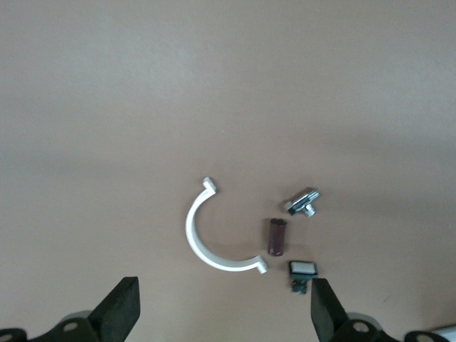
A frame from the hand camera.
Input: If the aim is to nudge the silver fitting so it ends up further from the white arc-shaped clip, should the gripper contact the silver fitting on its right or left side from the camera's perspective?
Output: left
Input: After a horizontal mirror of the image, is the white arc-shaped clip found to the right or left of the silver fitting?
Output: right
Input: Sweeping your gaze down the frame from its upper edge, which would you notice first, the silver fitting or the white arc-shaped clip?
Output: the silver fitting
